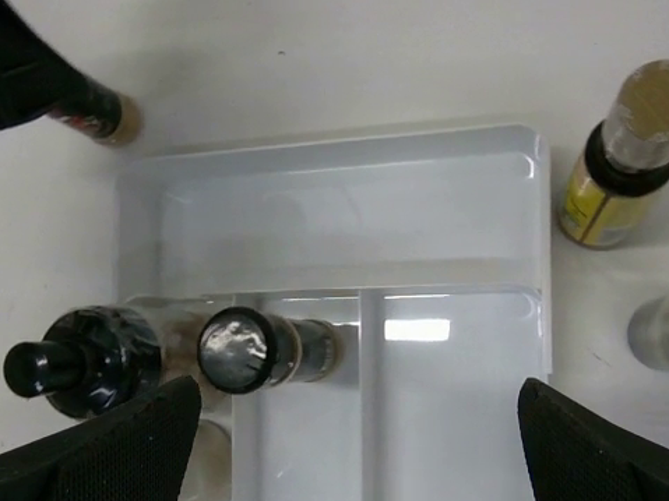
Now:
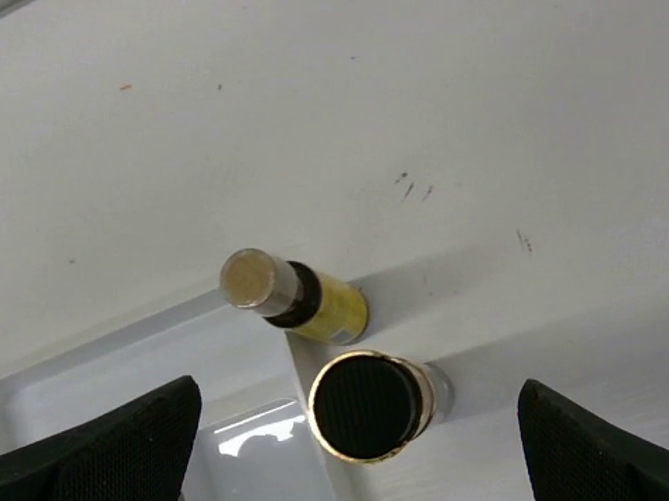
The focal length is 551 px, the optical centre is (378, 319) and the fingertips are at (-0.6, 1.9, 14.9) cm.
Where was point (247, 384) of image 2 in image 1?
[461, 256]
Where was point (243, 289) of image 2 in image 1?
[653, 113]
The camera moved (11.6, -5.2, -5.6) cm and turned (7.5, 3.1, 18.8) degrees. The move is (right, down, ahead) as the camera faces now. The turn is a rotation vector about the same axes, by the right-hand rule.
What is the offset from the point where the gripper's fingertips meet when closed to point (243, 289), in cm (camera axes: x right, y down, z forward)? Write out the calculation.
In image 1: (653, 113)
Lens distortion: small
Without the rotation = (653, 113) rotated by (-7.5, -3.1, -18.8) degrees = (542, 128)
Shift in x = 542 - 243 = 299 px
Pixels from centre = 542 - 378 = 164 px
Depth = (focal length * move right - pixels from centre * move ahead) / shift = (551 * 11.6 - 164 * (-5.6)) / 299 = (6391.6 - (-918.4)) / 299 = 7310 / 299 = 24.4 cm
Right of the camera = (x - centre x) * depth / focal length = (243 - 378) * 24.4 / 551 = -6.0 cm
Down from the camera = (y - centre y) * depth / focal length = (289 - 319) * 24.4 / 551 = -1.3 cm
Offset = (right, down, depth) - fingertips = (-6.0, -1.3, 24.4) - (-0.6, 1.9, 14.9) = (-5.4, -3.2, 9.5) cm
Is that point where the fingertips would close? no
